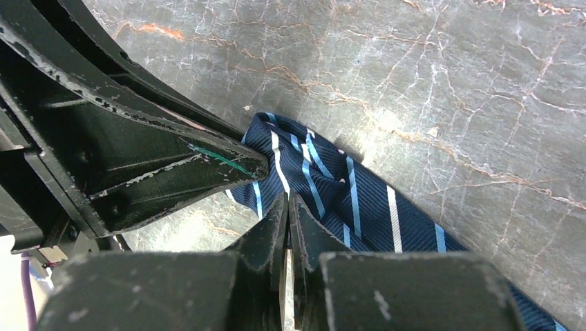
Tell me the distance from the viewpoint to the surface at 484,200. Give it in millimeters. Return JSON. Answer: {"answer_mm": 123}
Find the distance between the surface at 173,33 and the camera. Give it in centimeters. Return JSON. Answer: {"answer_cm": 21.7}
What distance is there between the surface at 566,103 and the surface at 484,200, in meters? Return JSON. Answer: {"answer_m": 0.046}
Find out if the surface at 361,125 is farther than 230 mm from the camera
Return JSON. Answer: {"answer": false}
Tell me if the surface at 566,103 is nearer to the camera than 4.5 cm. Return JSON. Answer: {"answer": false}
